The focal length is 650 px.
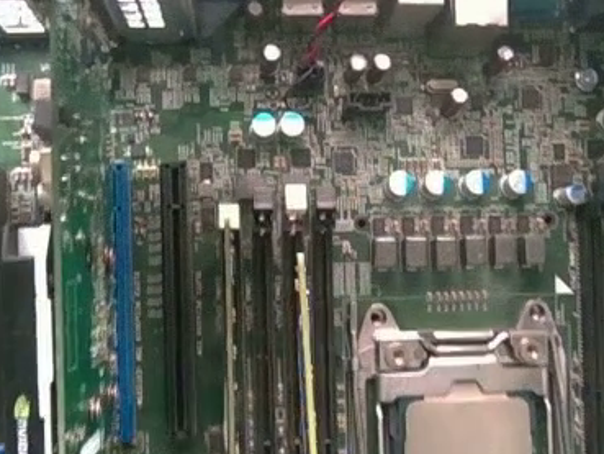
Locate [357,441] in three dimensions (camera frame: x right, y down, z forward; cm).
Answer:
(1.9, 7.3, 21.7)

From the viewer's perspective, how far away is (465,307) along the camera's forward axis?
0.226m

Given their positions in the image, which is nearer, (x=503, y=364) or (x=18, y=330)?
(x=18, y=330)

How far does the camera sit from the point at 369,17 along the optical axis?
218 millimetres

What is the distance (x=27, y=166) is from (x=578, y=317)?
198 mm

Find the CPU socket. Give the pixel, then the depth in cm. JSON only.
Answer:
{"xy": [465, 444], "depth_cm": 21.6}

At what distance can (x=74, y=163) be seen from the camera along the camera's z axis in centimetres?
15.9

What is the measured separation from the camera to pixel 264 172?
0.224 meters

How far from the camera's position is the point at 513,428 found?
21.8cm

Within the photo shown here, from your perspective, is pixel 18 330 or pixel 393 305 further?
pixel 393 305

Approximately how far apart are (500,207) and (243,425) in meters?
0.116

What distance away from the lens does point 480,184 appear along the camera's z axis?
22.2 cm

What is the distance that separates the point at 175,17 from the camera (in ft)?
0.677

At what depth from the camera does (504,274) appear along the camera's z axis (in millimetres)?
229

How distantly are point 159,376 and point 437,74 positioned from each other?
5.59 inches

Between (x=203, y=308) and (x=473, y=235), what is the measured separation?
96 millimetres

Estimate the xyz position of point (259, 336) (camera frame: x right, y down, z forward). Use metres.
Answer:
(-0.014, 0.037, 0.216)
